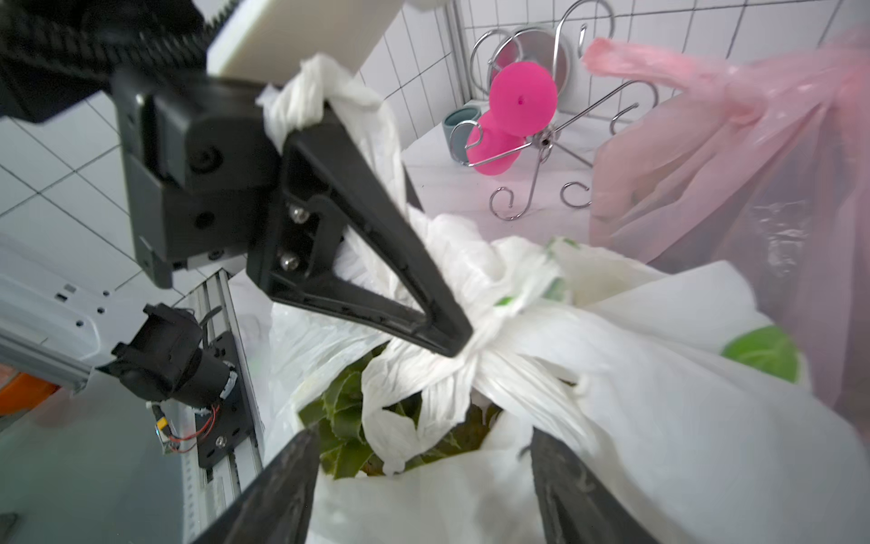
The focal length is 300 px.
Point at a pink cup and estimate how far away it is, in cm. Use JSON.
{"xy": [524, 95], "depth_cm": 34.4}
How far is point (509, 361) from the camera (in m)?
0.107
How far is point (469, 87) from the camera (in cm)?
81.1
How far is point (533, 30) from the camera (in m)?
0.559
